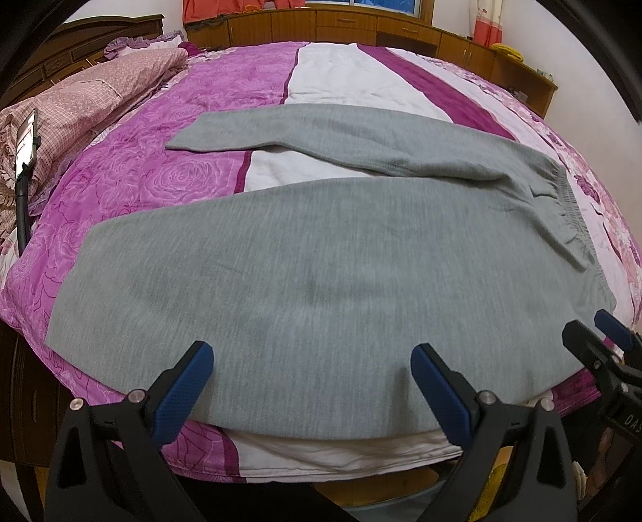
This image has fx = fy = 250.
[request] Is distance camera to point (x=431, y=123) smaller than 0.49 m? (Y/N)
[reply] Y
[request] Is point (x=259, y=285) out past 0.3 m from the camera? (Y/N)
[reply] N
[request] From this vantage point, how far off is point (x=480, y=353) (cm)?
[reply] 12.2 cm
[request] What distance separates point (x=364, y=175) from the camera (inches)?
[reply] 8.1 in
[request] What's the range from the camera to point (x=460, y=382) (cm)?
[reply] 7.2 cm
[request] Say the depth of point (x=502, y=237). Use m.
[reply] 0.169 m
